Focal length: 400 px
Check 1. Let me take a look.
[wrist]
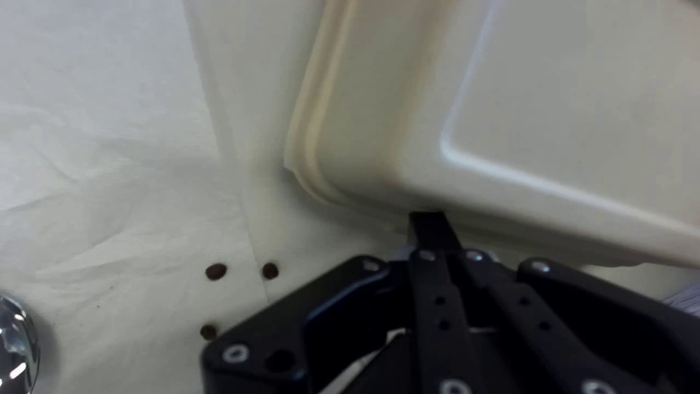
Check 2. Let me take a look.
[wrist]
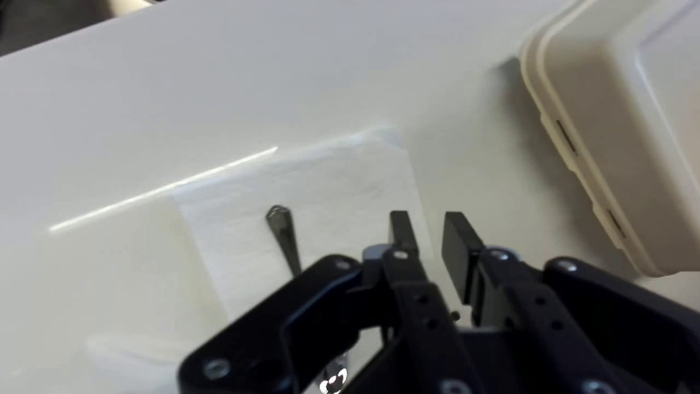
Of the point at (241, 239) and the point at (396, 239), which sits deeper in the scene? Of the point at (241, 239) and the point at (396, 239), the camera is farther from the point at (241, 239).
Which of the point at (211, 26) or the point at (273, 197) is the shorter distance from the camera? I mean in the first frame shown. Depth-wise, of the point at (211, 26) and the point at (273, 197), the nearer is the point at (211, 26).
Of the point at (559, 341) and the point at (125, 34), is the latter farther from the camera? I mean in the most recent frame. yes
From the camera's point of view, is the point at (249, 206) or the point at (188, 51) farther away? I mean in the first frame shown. Out of the point at (188, 51) and the point at (249, 206), the one further from the camera is the point at (249, 206).
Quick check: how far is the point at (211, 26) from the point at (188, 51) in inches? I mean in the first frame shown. From the point at (211, 26) to the point at (188, 51) it is 0.5 in.
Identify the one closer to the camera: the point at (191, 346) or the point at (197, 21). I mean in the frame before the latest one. Of the point at (191, 346) and the point at (197, 21), the shallower in depth is the point at (197, 21).
